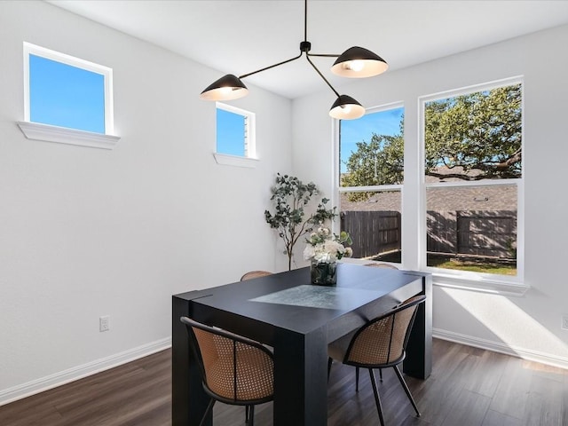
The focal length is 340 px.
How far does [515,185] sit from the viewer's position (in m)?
3.21

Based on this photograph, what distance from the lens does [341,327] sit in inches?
65.4

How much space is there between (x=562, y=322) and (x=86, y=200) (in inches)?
163

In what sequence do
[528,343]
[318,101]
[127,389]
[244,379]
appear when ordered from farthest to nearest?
[318,101], [528,343], [127,389], [244,379]

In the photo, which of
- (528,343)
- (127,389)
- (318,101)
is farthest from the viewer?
(318,101)

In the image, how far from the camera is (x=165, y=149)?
3.35 metres

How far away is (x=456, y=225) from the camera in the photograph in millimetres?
3561

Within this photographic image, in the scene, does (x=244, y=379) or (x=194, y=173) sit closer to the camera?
(x=244, y=379)

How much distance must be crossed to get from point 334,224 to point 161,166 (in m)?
2.29

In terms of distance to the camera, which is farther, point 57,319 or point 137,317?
point 137,317

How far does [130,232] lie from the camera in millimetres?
3078

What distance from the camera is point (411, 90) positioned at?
12.4 feet

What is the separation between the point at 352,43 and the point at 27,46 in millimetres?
2669

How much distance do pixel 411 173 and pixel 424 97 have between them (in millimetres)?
833

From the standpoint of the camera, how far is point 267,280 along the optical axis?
8.23ft

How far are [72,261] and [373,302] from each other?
7.63ft

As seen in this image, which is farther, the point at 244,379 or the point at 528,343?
the point at 528,343

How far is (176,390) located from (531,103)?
3653mm

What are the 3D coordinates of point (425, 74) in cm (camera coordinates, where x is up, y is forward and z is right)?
(148, 367, 152)

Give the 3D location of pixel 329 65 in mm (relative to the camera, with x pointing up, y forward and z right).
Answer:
(1619, 3738, 501)

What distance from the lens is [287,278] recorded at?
8.45 ft

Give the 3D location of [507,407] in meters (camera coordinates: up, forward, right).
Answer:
(-1.29, 2.27, 1.48)

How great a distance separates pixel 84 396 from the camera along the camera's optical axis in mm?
2445
